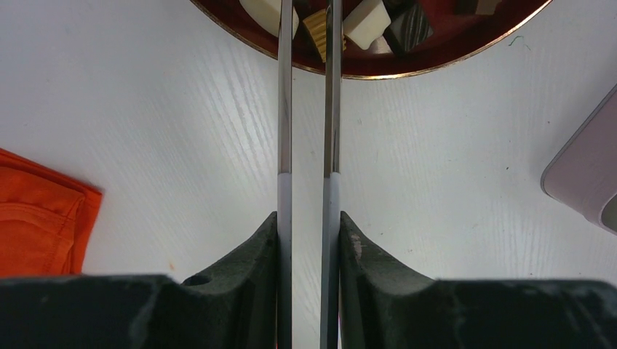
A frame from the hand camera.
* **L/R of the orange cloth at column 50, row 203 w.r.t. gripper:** left
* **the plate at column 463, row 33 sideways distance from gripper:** right by 10 centimeters
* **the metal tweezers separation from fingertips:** 6 centimeters
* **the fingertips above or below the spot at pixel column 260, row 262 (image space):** above
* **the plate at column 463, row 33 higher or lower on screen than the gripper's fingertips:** higher
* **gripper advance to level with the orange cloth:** 5 centimeters
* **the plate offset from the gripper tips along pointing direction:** 13 centimeters
